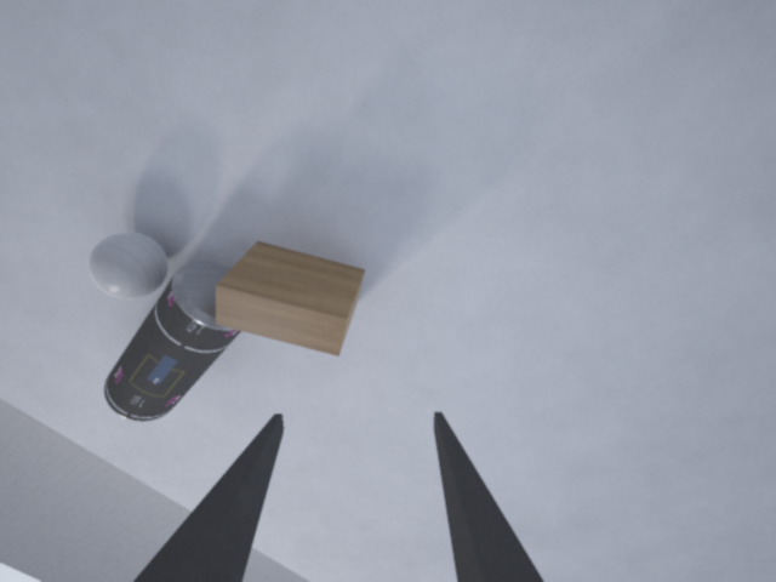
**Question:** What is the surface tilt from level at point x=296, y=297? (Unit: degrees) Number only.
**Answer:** 90

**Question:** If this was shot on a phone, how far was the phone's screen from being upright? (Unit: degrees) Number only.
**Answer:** 57

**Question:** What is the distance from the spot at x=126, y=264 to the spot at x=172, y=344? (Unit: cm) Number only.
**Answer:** 5.4

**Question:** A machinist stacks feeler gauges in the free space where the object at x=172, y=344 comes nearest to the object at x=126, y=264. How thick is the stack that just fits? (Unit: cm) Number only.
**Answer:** 0.5

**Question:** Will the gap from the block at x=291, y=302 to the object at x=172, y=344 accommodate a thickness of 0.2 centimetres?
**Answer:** Yes

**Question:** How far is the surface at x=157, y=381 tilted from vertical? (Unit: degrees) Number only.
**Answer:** 79

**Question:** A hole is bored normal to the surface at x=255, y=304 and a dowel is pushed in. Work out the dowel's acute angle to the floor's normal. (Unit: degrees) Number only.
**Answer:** 0

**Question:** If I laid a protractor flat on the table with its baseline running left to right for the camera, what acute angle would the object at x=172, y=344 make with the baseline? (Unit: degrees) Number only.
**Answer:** 49

